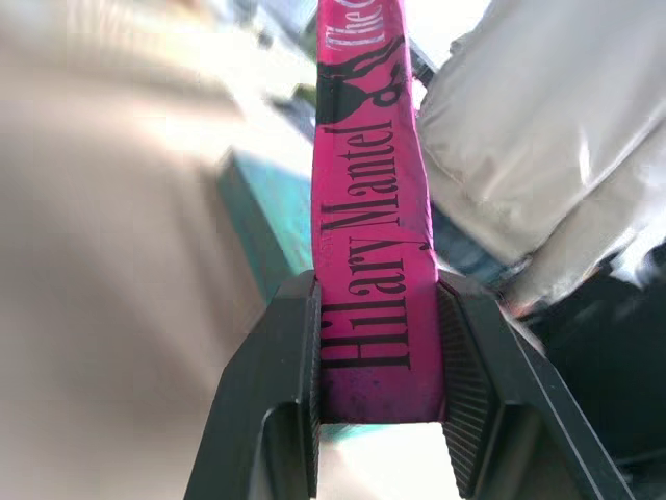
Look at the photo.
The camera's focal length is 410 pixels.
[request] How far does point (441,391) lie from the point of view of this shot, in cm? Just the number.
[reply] 7.7
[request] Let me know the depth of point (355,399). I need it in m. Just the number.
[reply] 0.078
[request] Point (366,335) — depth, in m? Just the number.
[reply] 0.082
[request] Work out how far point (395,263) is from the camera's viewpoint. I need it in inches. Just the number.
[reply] 3.4
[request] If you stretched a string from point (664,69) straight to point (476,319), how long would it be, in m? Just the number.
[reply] 0.771
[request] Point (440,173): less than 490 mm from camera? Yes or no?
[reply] No.
